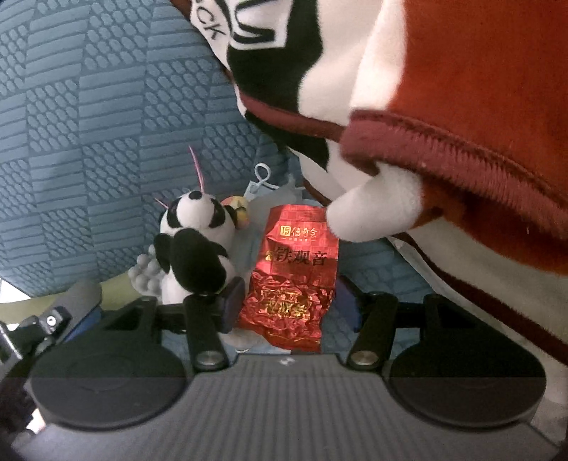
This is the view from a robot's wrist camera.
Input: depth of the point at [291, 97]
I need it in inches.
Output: Around 4.7 inches.
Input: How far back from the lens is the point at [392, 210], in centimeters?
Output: Around 7.0 centimeters.
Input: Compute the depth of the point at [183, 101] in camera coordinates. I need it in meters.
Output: Around 0.196 meters.
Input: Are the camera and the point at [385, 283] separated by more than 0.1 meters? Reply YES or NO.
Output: YES.
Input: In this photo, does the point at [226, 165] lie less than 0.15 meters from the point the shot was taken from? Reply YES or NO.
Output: NO.
